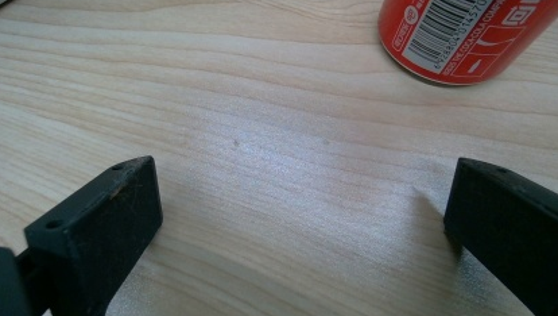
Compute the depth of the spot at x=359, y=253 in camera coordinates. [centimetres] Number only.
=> 9
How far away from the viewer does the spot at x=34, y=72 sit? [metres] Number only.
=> 0.12
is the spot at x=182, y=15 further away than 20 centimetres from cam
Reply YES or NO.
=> NO
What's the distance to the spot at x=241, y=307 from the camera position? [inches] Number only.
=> 3
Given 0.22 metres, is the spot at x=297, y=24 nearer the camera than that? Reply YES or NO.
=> YES
